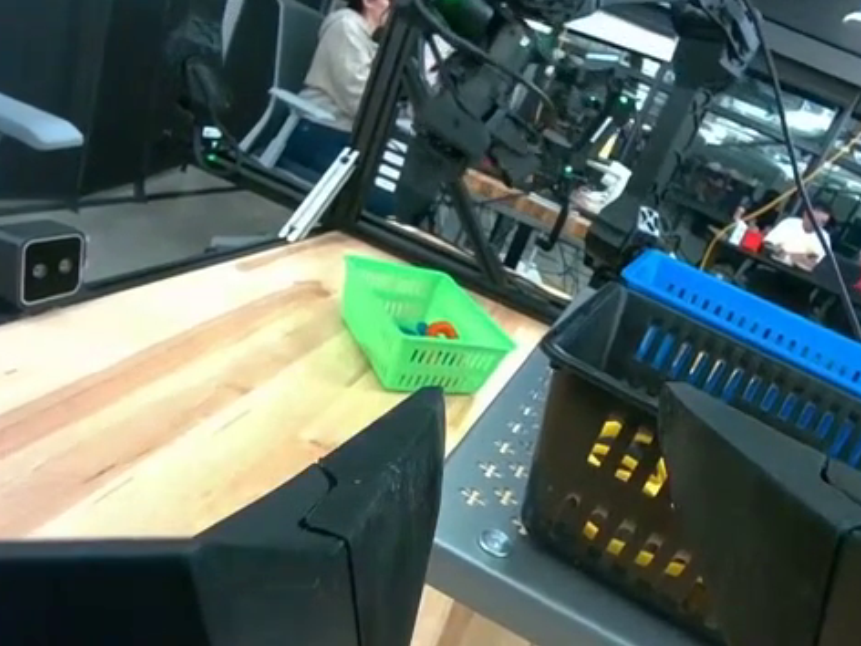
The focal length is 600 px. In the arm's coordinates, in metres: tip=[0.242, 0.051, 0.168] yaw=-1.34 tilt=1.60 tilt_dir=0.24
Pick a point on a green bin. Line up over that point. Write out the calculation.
Green bin: pixel (436, 367)
Spot straight below the gripper: below the image
Error right in the image ~ -0.018 m
Error up in the image ~ 0.338 m
Image right, in the arm's axes = (cos(yaw), sin(yaw)) = (cos(-1.34), sin(-1.34)) = (0.229, -0.973)
Image up, in the arm's axes = (-sin(yaw), cos(yaw)) = (0.973, 0.229)
Move = error right * image right + error up * image up = -0.018 * (0.229, -0.973) + 0.338 * (0.973, 0.229) = (0.325, 0.095) m
Goal = tip + move = (0.242, 0.051) + (0.325, 0.095) = (0.567, 0.146) m
Length of the move = sqrt(0.325**2 + 0.095**2) = 0.339 m
Lined up to begin with (within 0.02 m)? 0.339 >= 0.02, so no
